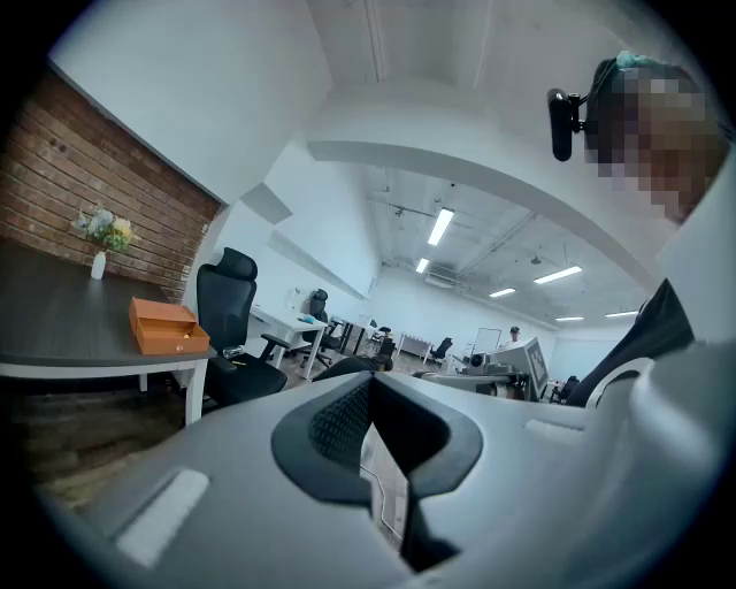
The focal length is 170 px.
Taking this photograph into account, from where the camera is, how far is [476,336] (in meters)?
5.068

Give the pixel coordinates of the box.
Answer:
[167,328]

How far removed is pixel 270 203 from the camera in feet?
3.457

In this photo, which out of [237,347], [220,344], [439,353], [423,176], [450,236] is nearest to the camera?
[220,344]

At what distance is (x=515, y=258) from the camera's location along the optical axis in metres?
3.494

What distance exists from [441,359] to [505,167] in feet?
18.487

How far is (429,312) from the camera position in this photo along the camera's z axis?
529.9 centimetres

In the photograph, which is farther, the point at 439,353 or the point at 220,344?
the point at 439,353

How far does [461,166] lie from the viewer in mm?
884

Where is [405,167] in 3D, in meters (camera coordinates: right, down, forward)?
(0.254, -0.894, 1.079)

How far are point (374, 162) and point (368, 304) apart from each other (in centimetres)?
461.7

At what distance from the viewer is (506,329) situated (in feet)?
16.262

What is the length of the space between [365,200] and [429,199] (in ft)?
3.876

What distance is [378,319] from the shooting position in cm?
540.7

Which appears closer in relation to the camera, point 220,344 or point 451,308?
point 220,344

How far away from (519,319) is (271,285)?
7108 mm

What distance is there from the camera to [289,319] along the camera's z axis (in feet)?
5.100

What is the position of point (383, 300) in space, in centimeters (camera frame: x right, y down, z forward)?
(43.1, 29.3, 549.7)
